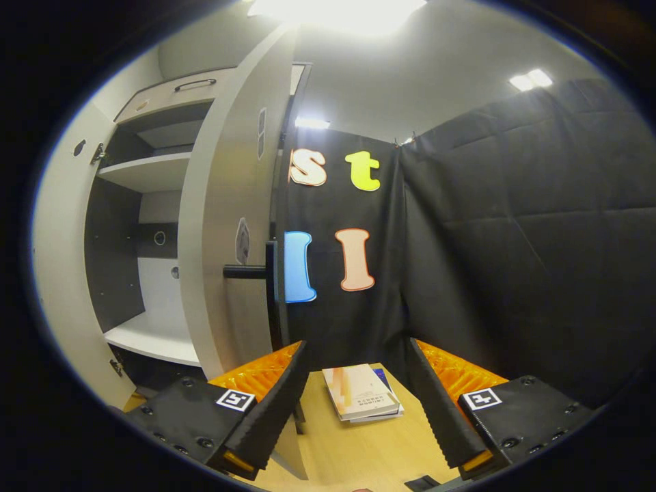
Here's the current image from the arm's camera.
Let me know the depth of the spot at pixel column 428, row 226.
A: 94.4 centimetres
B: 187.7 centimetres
A
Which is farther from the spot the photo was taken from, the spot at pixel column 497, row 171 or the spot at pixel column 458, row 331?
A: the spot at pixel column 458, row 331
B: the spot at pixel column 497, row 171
A
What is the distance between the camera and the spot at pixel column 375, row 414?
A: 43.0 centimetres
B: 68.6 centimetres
A
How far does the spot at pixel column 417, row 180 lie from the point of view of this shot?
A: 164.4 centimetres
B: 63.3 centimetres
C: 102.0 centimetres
C
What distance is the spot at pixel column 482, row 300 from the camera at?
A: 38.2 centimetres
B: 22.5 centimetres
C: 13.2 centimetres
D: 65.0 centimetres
D
